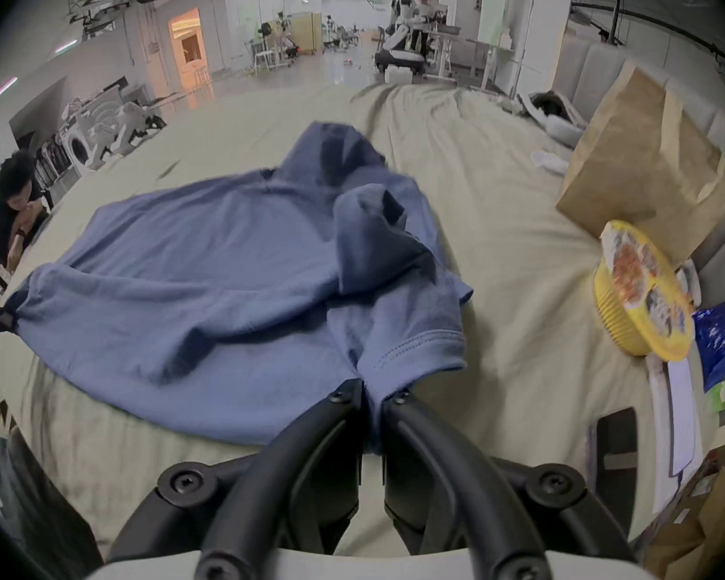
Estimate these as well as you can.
Q: Need depth of the spot at (512,349) from the camera. I need it in cm. Round it.
A: 19 cm
Q: Which is closer: the spot at (330,79), the spot at (506,316)?
A: the spot at (506,316)
Q: Tell me the distance from the viewpoint to the spot at (471,232). I need it in cm. Round it.
A: 26 cm
